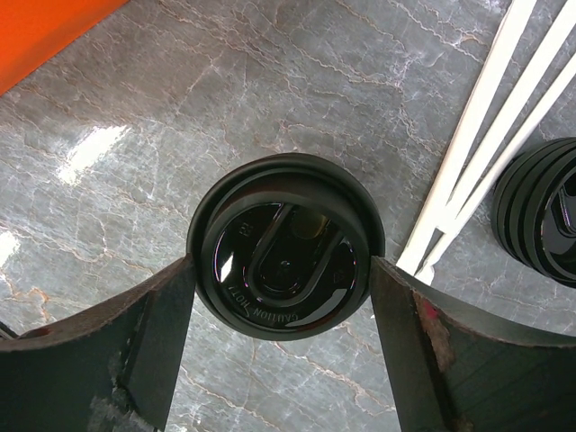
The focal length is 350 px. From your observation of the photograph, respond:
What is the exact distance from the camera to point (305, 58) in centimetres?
22.4

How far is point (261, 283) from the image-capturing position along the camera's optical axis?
0.152 meters

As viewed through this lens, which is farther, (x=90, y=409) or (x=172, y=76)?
(x=172, y=76)

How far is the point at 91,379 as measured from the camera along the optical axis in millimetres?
69

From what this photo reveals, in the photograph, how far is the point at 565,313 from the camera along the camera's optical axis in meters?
0.281

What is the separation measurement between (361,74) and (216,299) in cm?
16.9

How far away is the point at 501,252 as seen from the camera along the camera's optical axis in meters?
0.265

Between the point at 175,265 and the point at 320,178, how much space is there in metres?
0.069

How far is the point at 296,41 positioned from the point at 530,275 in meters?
0.246

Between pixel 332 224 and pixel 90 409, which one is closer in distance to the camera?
pixel 90 409

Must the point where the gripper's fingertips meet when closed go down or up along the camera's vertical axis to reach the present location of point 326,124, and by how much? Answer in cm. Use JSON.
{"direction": "up", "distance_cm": 8.2}

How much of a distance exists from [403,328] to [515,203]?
0.524ft

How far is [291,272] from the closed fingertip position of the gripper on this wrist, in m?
0.006

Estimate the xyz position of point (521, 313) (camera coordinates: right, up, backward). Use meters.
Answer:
(0.188, -0.078, -0.279)

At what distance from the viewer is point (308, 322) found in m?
0.155

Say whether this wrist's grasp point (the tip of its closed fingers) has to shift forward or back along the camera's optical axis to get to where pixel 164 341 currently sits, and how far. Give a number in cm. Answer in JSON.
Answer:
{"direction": "back", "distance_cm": 3.9}

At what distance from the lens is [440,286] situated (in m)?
0.270

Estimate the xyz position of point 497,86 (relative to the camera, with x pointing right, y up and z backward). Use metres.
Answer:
(0.137, 0.085, -0.227)

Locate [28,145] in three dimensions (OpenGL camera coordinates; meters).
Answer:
(-0.171, 0.047, -0.231)

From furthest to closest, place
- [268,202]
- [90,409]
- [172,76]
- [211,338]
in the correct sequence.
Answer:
[211,338]
[172,76]
[268,202]
[90,409]

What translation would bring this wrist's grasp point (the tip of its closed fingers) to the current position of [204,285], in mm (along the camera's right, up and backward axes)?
(-33, -9, -3)

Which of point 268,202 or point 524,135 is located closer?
point 268,202

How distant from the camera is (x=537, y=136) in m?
0.241

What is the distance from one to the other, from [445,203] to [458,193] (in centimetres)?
1.2

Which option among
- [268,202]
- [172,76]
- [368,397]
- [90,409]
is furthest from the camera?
[368,397]

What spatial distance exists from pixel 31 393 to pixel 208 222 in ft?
0.327

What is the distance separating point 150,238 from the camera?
0.251 metres
